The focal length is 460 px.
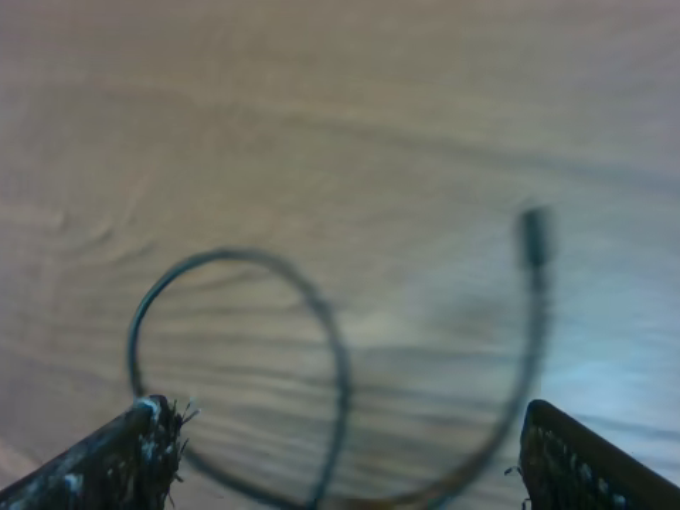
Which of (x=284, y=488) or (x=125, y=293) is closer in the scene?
(x=284, y=488)

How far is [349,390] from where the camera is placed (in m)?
0.202

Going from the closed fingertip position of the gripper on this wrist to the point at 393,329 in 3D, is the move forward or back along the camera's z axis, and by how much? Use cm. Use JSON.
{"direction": "forward", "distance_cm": 11.0}

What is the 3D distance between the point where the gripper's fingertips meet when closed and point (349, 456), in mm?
111

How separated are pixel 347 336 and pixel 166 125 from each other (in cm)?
17.2

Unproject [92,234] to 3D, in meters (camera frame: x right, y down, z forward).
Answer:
(-0.143, -0.012, 0.269)

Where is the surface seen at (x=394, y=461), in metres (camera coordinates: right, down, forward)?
(0.023, 0.085, 0.188)

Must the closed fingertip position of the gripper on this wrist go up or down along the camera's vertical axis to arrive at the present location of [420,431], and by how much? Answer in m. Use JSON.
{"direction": "down", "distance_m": 0.039}

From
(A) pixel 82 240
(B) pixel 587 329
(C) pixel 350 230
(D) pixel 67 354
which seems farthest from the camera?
(A) pixel 82 240

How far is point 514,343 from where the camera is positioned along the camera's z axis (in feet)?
0.619

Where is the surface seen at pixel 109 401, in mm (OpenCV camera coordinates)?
(-115, 74, 233)

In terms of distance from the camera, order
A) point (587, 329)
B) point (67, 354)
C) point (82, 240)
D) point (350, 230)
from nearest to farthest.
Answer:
point (587, 329) < point (350, 230) < point (67, 354) < point (82, 240)

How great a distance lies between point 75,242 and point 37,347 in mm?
61

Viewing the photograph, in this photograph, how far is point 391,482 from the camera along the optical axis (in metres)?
0.186

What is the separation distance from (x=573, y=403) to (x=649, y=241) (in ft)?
0.244

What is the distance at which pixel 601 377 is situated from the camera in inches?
6.93

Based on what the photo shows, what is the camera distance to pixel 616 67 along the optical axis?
0.212 metres

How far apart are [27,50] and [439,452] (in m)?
0.385

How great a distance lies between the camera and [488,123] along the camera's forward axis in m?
0.222

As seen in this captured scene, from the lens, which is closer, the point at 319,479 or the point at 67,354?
the point at 319,479

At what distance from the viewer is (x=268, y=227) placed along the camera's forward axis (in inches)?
9.37

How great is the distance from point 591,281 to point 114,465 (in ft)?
0.602

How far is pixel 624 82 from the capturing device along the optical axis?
209 mm

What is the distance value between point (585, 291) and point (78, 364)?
25.0 cm

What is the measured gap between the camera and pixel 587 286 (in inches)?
7.37

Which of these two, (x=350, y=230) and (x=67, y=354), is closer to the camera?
(x=350, y=230)

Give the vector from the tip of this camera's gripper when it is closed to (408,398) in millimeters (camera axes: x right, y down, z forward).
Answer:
(26, 27, 99)
